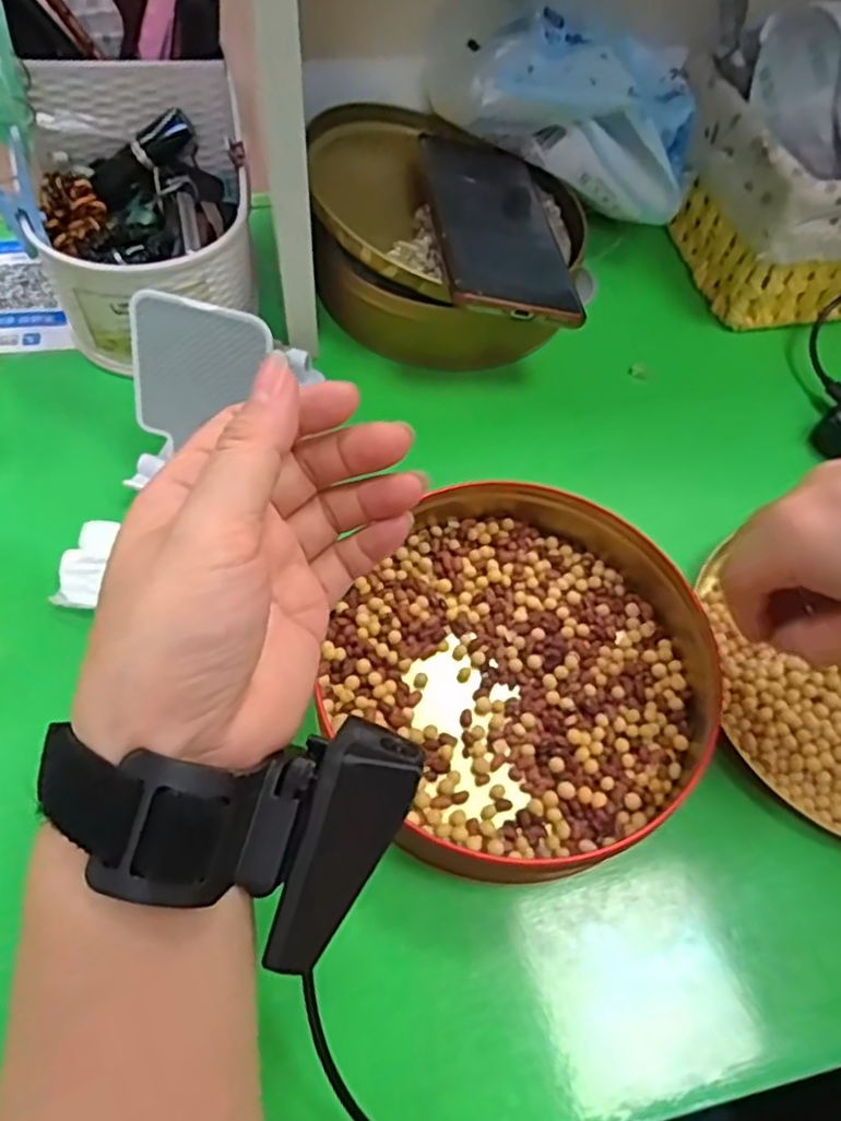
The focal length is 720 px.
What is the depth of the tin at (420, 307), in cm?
44.4
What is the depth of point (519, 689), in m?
0.296
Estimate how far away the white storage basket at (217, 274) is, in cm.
38.7
